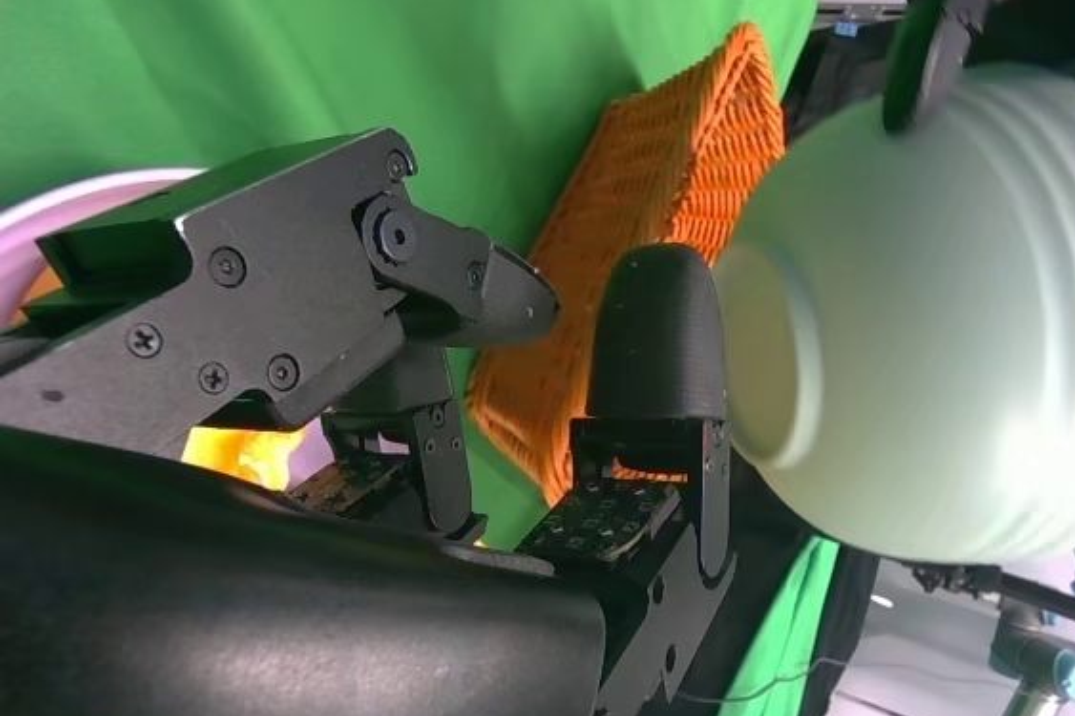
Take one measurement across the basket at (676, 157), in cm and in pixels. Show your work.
Actual span ≈ 26.2 cm
Edge pixels: (498, 446), (757, 30)
Apparent span = √((757 - 498)² + (446 - 30)²) = 490 px
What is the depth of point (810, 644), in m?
1.005
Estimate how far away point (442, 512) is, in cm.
17.1
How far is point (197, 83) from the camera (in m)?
0.224
